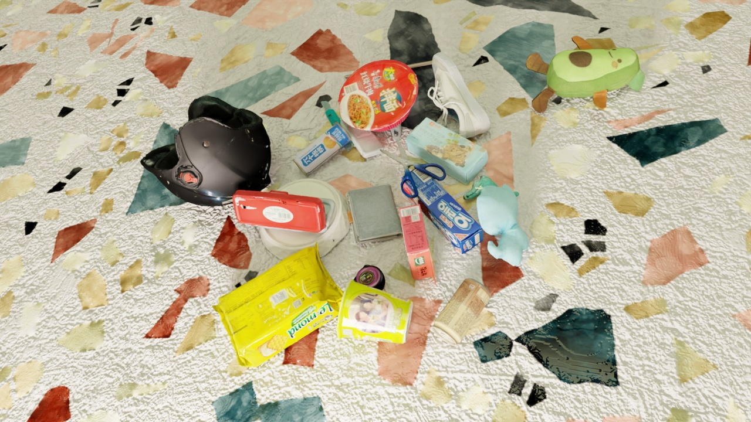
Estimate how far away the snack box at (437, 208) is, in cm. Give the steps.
Opposite edges: (408, 167), (481, 241)
True span: about 21.4 cm
Span in the image = sqrt((481 - 408)^2 + (241 - 167)^2) = 104 px
Focal length: about 540 px
Depth = focal length * true span / span in the image = 540 * 21.4 / 104 = 111.1 cm
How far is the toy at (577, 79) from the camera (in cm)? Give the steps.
Opposite edges: (527, 67), (639, 61)
True span: about 25.2 cm
Span in the image = sqrt((639 - 527)^2 + (67 - 61)^2) = 112 px
Depth = focal length * true span / span in the image = 540 * 25.2 / 112 = 121.5 cm
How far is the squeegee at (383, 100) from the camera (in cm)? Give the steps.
Opposite edges: (338, 94), (418, 94)
True span: about 19.3 cm
Span in the image = 418 - 338 = 80 px
Depth = focal length * true span / span in the image = 540 * 19.3 / 80 = 130.3 cm
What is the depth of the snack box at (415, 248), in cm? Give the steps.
Opposite edges: (408, 205), (424, 278)
True span: about 14.3 cm
Span in the image = sqrt((424 - 408)^2 + (278 - 205)^2) = 75 px
Depth = focal length * true span / span in the image = 540 * 14.3 / 75 = 103.0 cm
